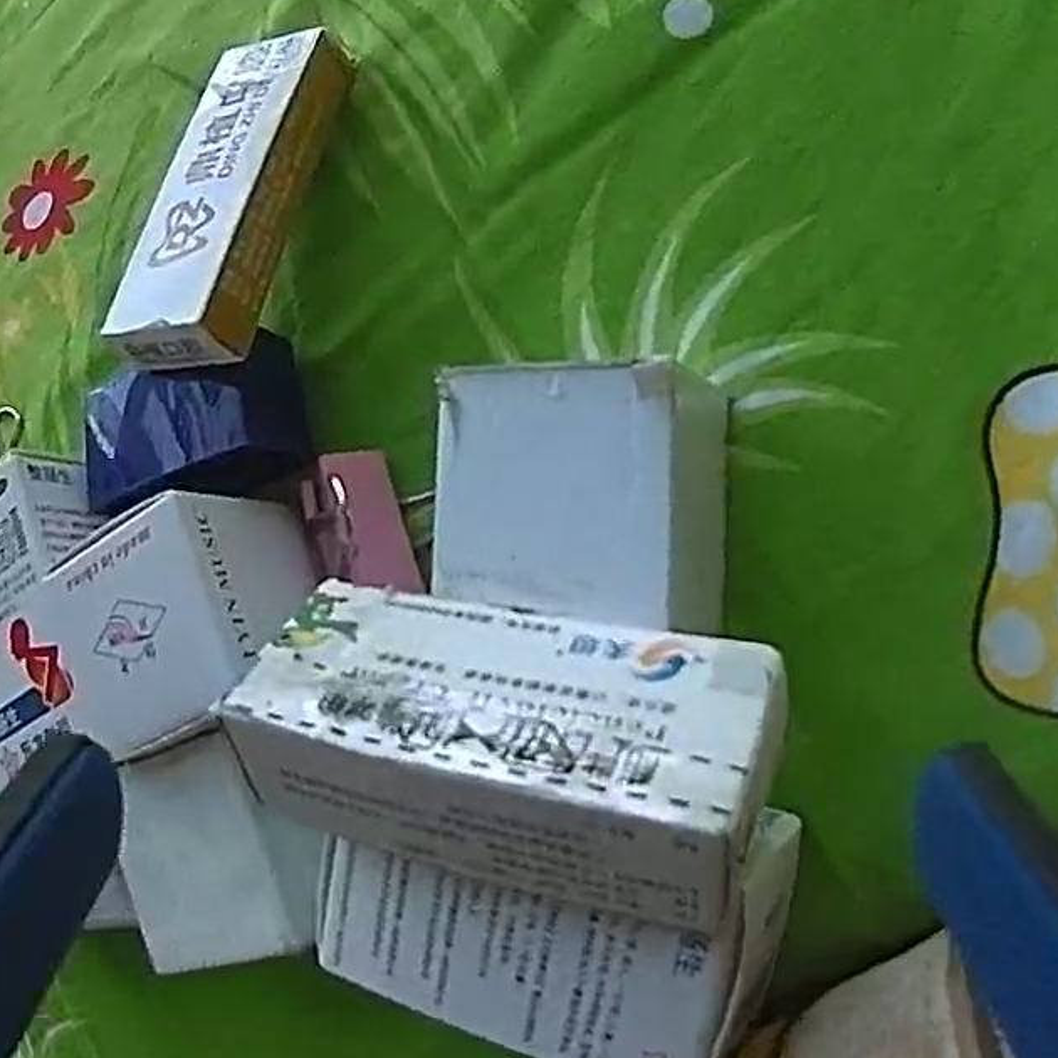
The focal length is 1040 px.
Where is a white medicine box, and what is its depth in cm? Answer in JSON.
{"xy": [583, 477], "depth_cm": 15.5}
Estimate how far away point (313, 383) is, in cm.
22.1
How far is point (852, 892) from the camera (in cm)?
16.2
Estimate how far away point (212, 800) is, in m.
0.18
